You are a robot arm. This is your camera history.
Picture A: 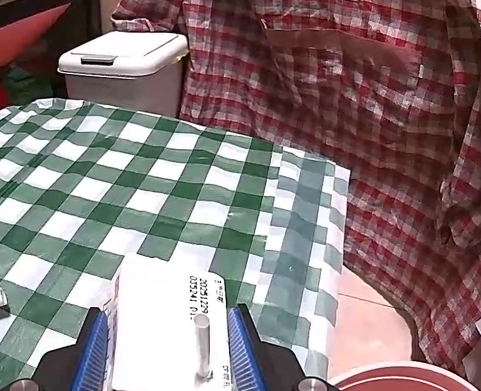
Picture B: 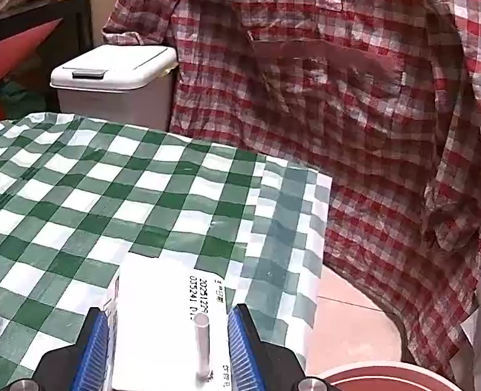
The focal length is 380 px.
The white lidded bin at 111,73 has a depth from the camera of 612 mm.
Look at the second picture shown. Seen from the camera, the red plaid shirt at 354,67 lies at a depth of 580 mm.
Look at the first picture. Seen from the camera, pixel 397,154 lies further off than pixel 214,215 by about 261 mm.
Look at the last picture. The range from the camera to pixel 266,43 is 679 mm.
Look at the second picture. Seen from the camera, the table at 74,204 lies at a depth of 363 mm.
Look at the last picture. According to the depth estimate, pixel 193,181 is 416 mm from the camera.
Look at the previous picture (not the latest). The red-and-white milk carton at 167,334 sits 111 mm from the camera.
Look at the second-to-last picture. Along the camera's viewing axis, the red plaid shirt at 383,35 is 534 mm out.
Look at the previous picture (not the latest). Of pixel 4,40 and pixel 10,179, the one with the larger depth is pixel 4,40.
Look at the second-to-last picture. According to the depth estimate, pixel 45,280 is 260 mm from the camera.
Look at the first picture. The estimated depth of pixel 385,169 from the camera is 645 mm.
